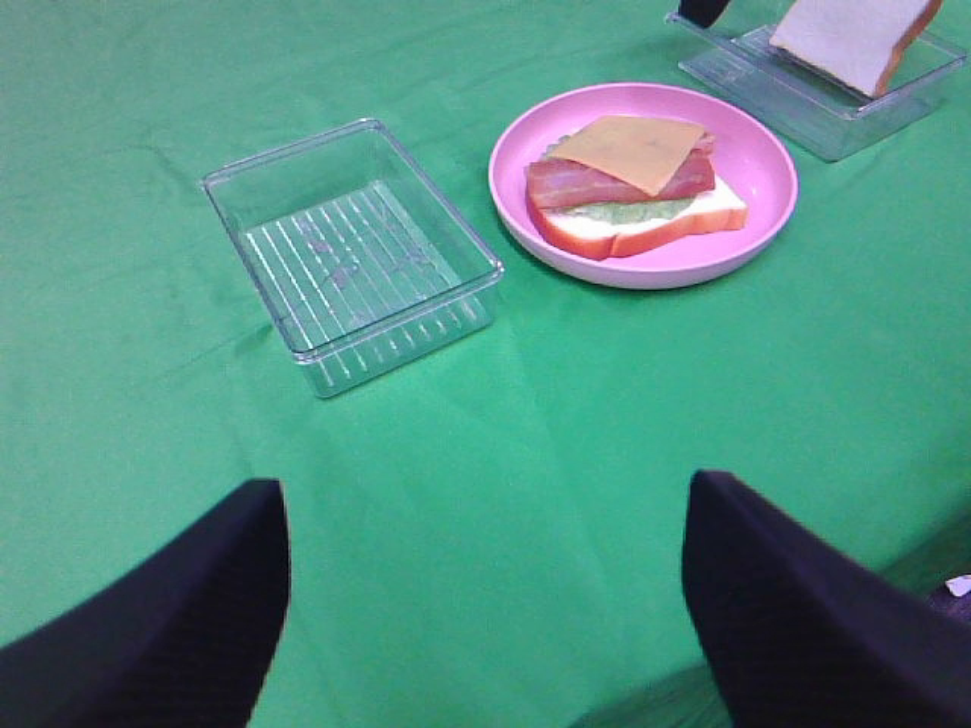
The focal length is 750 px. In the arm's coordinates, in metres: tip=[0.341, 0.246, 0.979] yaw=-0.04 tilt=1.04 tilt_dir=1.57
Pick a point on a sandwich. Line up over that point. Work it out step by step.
Sandwich: pixel (628, 185)
Spot straight below the gripper: below the picture
Gap right in the picture ~ 0.090 m
Gap up in the picture ~ 0.346 m
Picture right, in the arm's axes = (cos(yaw), sin(yaw)) = (cos(-0.04), sin(-0.04)) = (0.999, -0.040)
Picture up, in the arm's axes = (-sin(yaw), cos(yaw)) = (0.040, 0.999)
Move = gap right * picture right + gap up * picture up = 0.090 * (0.999, -0.040) + 0.346 * (0.040, 0.999) = (0.104, 0.342) m
New position = tip + move = (0.341, 0.246) + (0.104, 0.342) = (0.445, 0.588) m
Length of the move = sqrt(0.104**2 + 0.342**2) = 0.357 m
Lined up before the move (within 0.02 m)? 0.357 >= 0.02, so no
